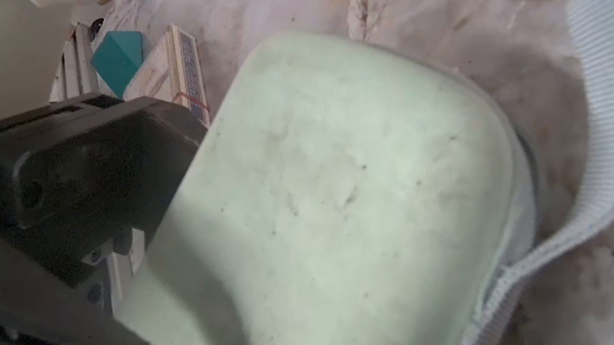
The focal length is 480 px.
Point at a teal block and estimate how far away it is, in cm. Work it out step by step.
Location: (119, 58)
Edges: (104, 81), (134, 31)
Apparent span = √((134 − 104)² + (81 − 31)²) = 58 px
Real span ≈ 4.5 cm
Distance from the camera = focal length × real span / apparent span = 480 × 4.5 / 58 = 37.2 cm
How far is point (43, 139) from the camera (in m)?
0.134
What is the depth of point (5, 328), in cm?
9.5
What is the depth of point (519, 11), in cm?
14.2
